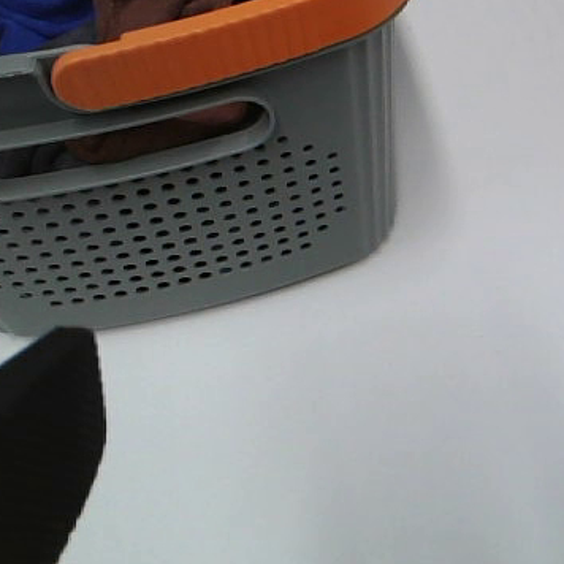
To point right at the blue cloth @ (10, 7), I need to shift 8 inches to the left and 0 inches up.
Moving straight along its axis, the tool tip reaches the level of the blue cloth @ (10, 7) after 14 inches.
